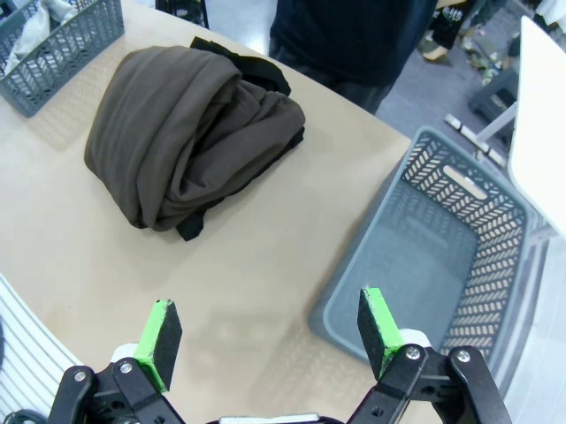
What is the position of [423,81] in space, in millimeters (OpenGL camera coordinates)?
(923, 917, -1855)

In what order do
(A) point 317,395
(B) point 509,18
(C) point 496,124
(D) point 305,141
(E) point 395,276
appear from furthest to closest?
(B) point 509,18
(C) point 496,124
(D) point 305,141
(E) point 395,276
(A) point 317,395

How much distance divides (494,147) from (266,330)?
81.23 inches

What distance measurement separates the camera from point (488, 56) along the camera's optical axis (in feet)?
6.89

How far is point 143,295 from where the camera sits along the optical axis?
0.40m

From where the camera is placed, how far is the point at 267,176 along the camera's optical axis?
1.565 ft

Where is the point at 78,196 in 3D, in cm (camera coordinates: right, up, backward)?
(-31.4, 3.7, -42.4)

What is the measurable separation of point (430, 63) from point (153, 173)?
2276 mm

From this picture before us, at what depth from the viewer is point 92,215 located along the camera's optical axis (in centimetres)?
41.9

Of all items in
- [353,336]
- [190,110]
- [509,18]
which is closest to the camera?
[190,110]

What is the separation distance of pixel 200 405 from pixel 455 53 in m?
2.75

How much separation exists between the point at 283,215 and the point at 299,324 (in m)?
0.15

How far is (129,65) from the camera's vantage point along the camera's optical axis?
36.1 centimetres

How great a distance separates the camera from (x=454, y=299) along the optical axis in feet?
1.48

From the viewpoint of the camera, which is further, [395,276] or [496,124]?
[496,124]

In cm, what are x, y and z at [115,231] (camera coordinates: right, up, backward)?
(-23.8, -1.6, -41.6)

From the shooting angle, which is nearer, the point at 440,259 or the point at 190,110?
the point at 190,110

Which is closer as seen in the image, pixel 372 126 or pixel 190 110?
pixel 190 110

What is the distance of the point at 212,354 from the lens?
0.38 m

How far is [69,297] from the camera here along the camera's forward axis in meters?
0.38

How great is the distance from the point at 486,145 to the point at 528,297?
3.200 ft

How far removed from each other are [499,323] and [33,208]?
2.268ft

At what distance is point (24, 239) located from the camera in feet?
1.27
